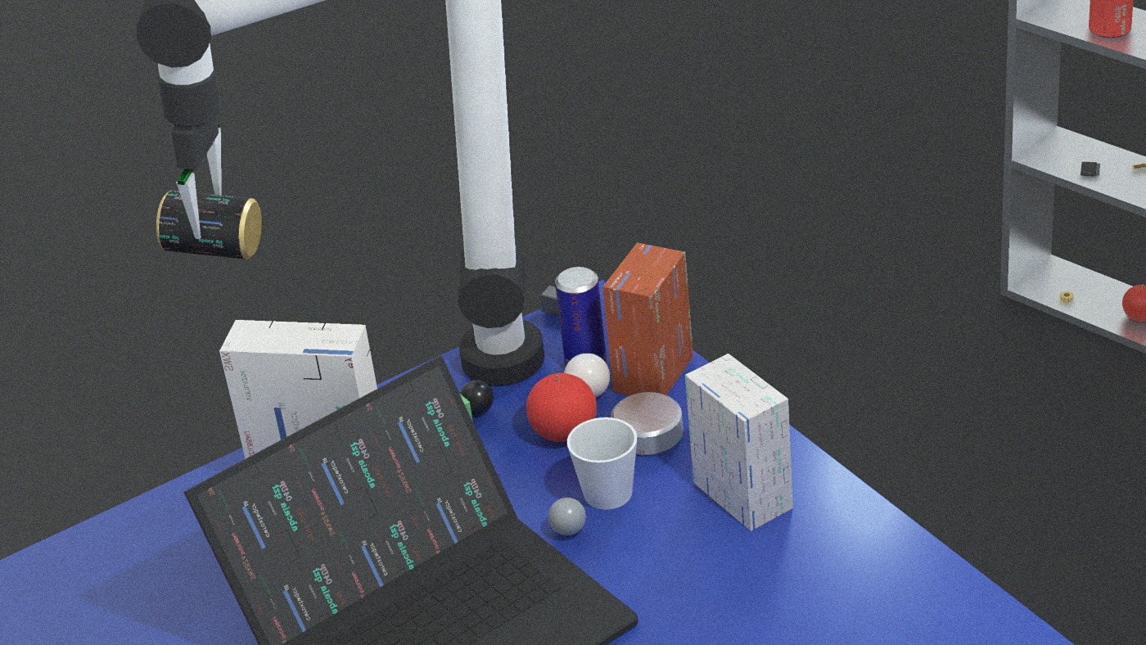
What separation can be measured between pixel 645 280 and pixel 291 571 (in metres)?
0.56

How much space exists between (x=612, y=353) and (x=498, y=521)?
0.28m

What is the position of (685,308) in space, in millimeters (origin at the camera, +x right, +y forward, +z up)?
(138, 2621, 18)

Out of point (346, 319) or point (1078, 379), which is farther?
point (346, 319)

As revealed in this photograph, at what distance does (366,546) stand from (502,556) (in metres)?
0.15

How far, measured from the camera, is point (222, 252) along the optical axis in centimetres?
255.8

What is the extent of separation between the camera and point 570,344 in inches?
103.98

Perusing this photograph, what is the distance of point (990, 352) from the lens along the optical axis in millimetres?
4069

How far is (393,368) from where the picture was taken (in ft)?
13.80

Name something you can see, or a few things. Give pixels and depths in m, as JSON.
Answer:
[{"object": "ball", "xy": [566, 516], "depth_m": 2.404}]

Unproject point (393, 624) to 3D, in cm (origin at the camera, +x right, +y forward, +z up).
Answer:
(-19.6, 232.3, -32.9)

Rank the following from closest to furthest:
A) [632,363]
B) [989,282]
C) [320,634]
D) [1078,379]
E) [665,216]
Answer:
[320,634], [632,363], [1078,379], [989,282], [665,216]

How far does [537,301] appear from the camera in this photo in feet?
14.26

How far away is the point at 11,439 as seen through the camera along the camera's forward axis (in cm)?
414.0

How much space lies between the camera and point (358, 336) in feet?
8.01

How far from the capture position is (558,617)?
2307mm

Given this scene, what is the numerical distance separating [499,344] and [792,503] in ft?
1.47

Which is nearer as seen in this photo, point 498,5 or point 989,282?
point 498,5
